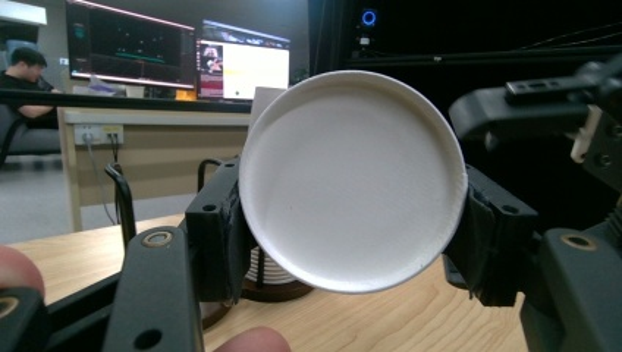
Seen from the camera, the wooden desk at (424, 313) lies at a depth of 30.7 cm.
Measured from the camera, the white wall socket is 127.2 cm away.
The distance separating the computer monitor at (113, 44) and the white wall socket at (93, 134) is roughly 54.9 cm.
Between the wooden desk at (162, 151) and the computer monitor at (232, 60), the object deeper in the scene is the computer monitor.
